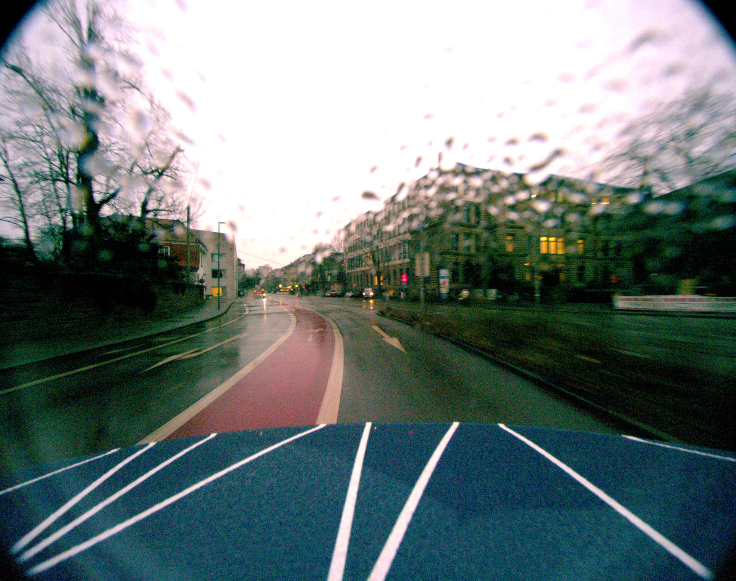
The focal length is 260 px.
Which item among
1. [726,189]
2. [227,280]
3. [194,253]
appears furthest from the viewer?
[227,280]

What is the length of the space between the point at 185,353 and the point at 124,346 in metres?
3.26

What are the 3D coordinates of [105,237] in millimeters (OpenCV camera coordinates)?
(-17593, -3752, 17232)

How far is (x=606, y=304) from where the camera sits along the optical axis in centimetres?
2569

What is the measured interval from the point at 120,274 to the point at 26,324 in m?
5.41

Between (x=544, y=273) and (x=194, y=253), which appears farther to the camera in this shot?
(x=194, y=253)

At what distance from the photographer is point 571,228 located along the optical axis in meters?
43.6

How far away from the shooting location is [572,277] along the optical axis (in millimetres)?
43603

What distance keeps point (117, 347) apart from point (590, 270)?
59150 mm

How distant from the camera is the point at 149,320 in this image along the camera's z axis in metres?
14.9

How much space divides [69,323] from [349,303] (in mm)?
23138

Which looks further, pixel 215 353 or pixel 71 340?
pixel 71 340

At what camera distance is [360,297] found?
52392mm

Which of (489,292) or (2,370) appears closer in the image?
(2,370)

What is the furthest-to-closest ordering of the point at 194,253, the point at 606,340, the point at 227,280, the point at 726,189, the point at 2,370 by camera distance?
the point at 227,280
the point at 194,253
the point at 726,189
the point at 2,370
the point at 606,340

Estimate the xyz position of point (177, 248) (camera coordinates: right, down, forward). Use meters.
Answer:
(-23.61, -5.46, 31.75)

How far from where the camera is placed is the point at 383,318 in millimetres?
15051

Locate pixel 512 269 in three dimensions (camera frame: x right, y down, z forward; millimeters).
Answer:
(18993, -3204, 34198)

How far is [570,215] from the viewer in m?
43.8

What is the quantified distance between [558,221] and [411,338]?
1885 inches

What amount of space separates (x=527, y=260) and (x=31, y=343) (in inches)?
1979

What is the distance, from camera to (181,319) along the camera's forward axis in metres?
16.6

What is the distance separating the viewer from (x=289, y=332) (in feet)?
36.2
